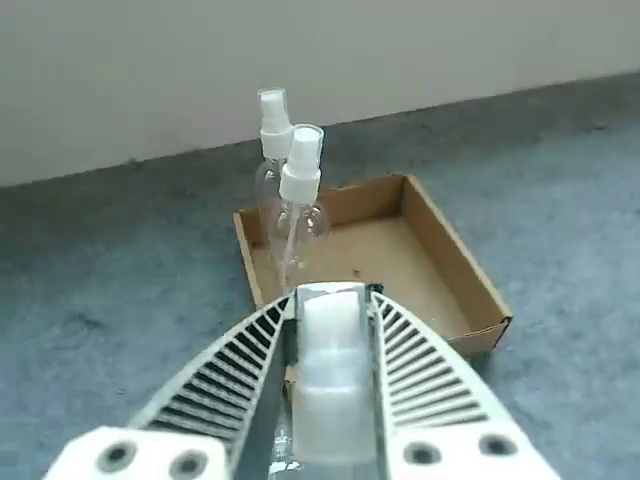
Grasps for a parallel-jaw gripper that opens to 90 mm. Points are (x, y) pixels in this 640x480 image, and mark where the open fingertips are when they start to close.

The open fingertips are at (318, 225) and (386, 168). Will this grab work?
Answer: No

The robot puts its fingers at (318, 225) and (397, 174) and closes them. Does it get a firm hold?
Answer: No

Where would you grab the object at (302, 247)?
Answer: [[247, 136], [324, 193]]

